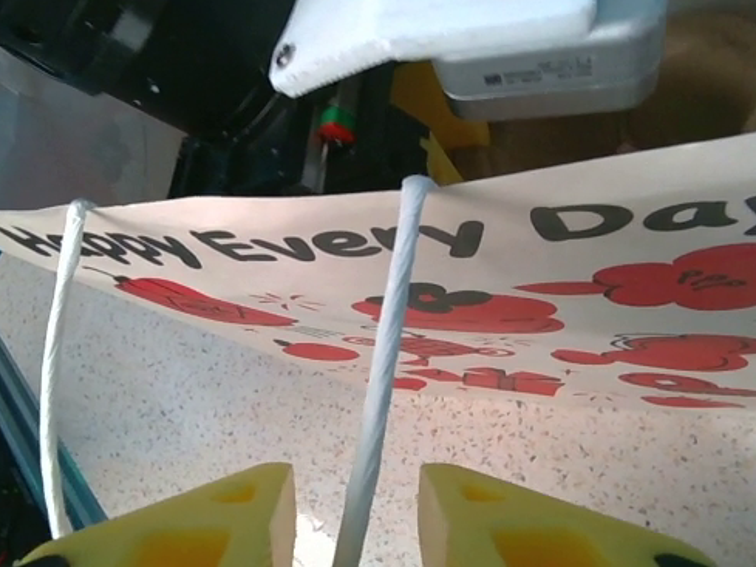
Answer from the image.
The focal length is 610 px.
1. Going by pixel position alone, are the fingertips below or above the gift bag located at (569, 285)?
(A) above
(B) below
(B) below
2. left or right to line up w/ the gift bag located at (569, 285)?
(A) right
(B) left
(A) right
